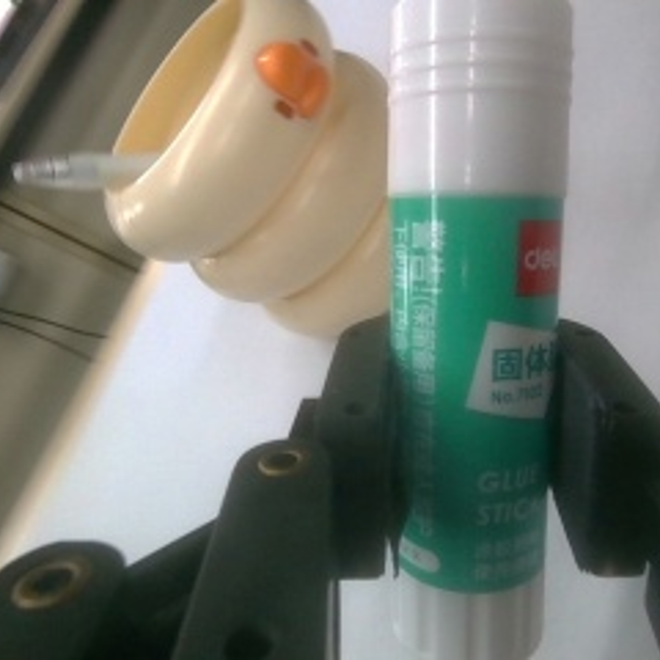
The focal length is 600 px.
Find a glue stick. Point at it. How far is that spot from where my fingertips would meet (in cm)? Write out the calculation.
Where the fingertips would meet: at (461, 370), depth ≈ 11.4 cm
Glue stick: at (479, 64), depth ≈ 7.9 cm
Forward = object depth - fingertip depth = 7.9 - 11.4 = -3.5 cm
Right of the fingertips ≈ 0.0 cm
Down from the fingertips ≈ -4.3 cm
Straight-line distance = √(forward² + right² + down²) = √((-3.5)² + 0.0² + (-4.3)²) = 5.5 cm
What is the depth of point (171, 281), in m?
0.391
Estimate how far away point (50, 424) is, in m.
1.331
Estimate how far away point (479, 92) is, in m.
0.080
